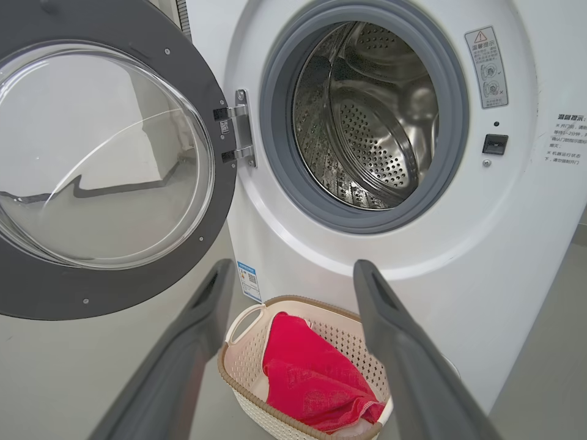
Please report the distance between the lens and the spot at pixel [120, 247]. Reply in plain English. 458 mm, roughly.
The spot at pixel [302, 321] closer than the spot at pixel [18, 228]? No
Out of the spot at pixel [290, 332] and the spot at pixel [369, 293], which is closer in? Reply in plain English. It's the spot at pixel [369, 293].
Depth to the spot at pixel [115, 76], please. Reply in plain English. Maybe 401 mm.
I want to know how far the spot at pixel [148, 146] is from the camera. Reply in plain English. Maybe 458 mm.
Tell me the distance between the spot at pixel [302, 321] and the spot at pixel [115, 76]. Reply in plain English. Approximately 492 mm.
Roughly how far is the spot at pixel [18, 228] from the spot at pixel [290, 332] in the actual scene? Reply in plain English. ~451 mm
